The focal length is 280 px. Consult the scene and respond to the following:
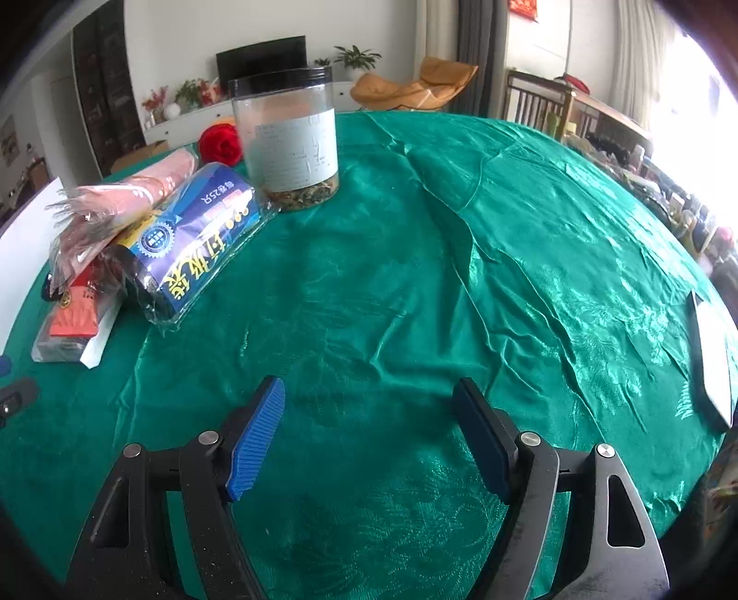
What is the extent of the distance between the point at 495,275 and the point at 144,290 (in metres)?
0.206

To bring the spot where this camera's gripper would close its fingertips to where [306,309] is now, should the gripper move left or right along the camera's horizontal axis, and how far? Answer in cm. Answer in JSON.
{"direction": "left", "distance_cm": 3.3}

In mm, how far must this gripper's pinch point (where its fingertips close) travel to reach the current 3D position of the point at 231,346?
74

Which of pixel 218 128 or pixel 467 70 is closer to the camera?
pixel 218 128

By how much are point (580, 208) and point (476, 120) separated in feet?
1.226

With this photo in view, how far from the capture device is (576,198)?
261mm

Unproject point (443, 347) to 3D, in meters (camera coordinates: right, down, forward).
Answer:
(0.038, 0.021, 0.135)

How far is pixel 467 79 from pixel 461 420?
2.219 m

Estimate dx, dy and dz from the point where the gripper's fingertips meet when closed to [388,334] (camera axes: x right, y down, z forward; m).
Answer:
(0.010, -0.022, 0.012)

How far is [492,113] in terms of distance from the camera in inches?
72.23

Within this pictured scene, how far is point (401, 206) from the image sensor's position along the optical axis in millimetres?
222

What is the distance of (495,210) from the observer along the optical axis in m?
0.221

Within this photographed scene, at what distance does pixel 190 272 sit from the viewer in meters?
0.144

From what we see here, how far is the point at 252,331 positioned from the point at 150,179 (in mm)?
118

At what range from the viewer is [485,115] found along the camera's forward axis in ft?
6.257

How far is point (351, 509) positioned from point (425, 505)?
1.12 inches

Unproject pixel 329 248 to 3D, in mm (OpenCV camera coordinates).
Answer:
(-24, -38, 187)

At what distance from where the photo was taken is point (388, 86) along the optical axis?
1639mm

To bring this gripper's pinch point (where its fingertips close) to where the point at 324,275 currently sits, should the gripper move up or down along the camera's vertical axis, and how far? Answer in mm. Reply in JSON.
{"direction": "up", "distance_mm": 54}

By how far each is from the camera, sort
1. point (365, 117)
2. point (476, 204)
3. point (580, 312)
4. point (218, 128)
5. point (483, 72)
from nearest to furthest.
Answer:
1. point (580, 312)
2. point (476, 204)
3. point (218, 128)
4. point (365, 117)
5. point (483, 72)

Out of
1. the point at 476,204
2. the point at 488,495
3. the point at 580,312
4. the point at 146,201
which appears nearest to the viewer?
the point at 488,495

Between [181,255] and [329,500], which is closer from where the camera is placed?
[329,500]

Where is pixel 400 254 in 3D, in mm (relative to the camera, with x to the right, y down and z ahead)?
(23, -33, 181)

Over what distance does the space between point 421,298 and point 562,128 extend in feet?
6.626

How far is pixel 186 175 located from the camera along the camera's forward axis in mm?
181

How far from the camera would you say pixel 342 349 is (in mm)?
137

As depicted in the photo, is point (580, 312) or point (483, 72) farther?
point (483, 72)
